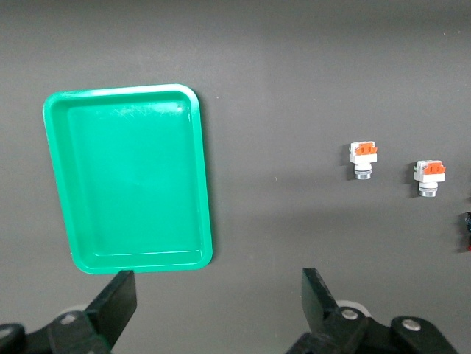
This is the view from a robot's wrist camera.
fingertip move to the green tray at (126, 144) (L/R, U/D, F/B) (centimetres; use signs: + is right and down and forward):
-18.9, -9.6, 35.5
